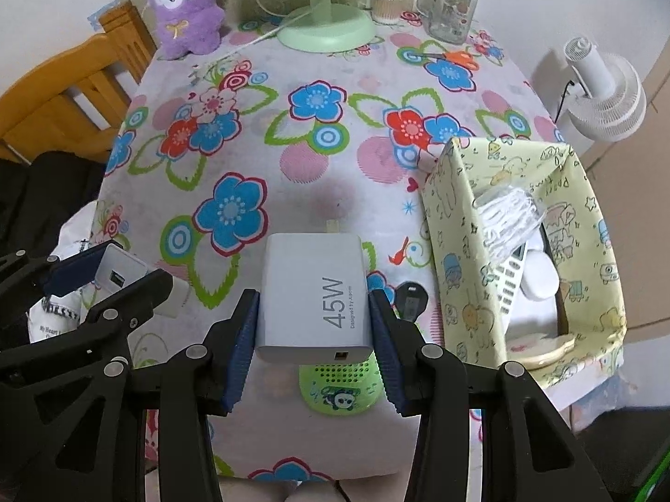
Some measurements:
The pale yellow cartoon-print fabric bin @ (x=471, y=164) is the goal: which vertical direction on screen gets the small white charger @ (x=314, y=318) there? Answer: Up.
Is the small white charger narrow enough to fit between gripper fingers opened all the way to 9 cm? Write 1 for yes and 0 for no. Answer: 1
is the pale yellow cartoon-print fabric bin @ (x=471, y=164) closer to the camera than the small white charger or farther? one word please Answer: Farther.
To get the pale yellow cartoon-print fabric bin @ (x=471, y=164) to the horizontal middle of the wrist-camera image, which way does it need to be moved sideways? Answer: Left.
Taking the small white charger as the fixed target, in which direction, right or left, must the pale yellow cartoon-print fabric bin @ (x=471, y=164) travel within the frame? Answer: Left.
